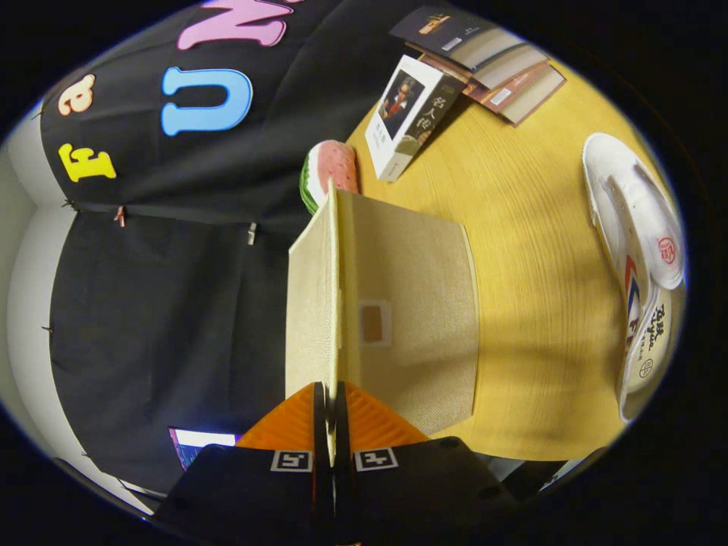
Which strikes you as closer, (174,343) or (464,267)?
(464,267)

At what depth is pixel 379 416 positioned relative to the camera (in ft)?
0.326

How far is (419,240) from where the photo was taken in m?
0.233

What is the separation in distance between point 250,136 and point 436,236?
737mm

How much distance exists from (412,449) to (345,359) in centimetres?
9.7

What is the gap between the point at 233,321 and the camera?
907 mm

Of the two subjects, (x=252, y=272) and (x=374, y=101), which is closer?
(x=374, y=101)

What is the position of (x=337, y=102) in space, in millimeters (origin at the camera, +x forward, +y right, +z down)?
(550, -51, -562)

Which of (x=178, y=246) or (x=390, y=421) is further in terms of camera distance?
(x=178, y=246)

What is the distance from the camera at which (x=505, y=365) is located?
0.742 ft

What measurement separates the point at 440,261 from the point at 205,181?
3.116 ft

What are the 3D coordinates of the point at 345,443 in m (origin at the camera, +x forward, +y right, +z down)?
(0.076, -0.004, 0.077)

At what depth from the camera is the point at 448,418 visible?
20.6 centimetres

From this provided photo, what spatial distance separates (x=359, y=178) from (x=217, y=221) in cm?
79.6

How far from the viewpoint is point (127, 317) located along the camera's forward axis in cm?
68.5

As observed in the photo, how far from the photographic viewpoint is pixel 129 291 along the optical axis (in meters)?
0.716

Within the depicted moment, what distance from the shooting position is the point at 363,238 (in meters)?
0.194
